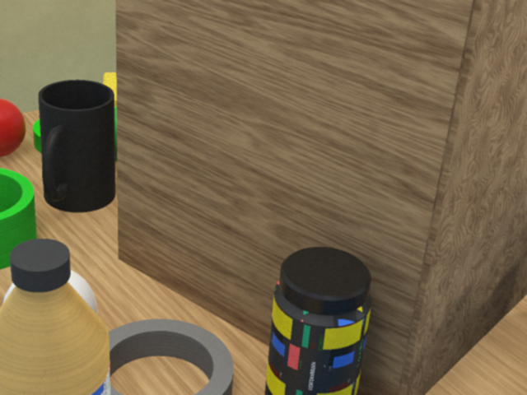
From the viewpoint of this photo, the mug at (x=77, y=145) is 823 millimetres away.
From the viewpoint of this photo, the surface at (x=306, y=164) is 621 millimetres away.
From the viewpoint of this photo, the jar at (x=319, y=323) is 574 millimetres away.
